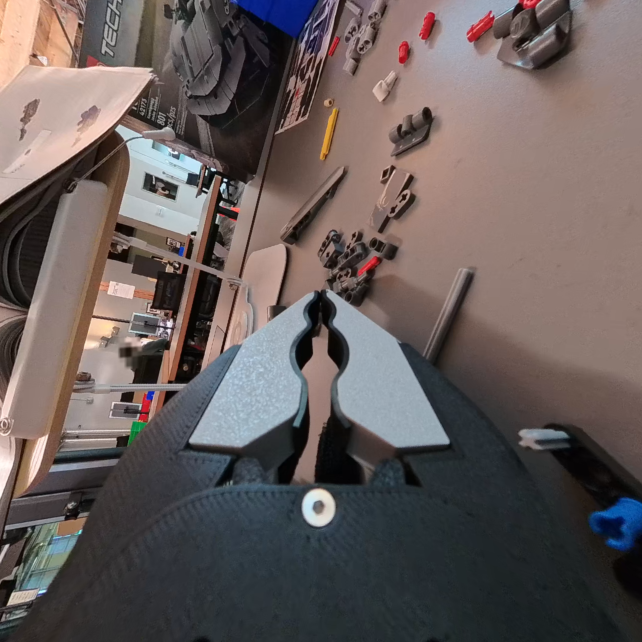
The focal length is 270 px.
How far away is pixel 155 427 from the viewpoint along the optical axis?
0.07m

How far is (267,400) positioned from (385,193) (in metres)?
0.13

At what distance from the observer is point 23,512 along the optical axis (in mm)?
572

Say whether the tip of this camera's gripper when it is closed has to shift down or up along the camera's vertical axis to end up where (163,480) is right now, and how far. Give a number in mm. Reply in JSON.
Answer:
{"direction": "down", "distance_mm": 49}

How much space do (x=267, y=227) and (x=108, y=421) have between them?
538.7 cm

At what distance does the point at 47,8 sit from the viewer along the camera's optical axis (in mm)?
4221

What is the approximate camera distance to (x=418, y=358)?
0.292 ft

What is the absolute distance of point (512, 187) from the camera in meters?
0.10

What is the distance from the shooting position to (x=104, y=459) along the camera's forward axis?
1.904 ft

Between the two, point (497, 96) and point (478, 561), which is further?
point (497, 96)

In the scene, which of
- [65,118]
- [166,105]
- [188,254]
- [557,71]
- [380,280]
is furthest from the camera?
[188,254]

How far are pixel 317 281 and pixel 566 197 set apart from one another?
150 millimetres

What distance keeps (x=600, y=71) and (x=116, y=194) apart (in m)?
0.31

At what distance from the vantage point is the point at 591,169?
0.256ft

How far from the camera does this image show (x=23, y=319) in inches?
8.17

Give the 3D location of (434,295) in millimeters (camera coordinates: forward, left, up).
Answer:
(115, -48, 11)

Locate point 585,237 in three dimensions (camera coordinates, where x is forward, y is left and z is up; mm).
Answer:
(76, -74, 23)

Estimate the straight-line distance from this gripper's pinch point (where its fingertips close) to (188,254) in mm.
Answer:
3588

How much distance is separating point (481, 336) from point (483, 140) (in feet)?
0.27

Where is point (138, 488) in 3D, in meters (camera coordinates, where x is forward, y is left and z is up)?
(0.056, 0.038, -0.035)

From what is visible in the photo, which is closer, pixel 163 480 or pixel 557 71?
pixel 163 480

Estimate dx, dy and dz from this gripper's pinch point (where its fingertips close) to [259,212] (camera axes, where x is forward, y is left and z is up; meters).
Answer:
(0.267, 0.095, 0.153)

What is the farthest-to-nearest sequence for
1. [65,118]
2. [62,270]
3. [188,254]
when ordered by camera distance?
[188,254] > [65,118] > [62,270]

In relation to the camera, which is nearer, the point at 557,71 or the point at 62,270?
the point at 557,71

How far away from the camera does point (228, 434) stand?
0.07m

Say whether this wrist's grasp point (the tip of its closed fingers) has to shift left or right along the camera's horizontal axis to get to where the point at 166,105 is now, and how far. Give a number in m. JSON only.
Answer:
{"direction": "left", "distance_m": 0.242}
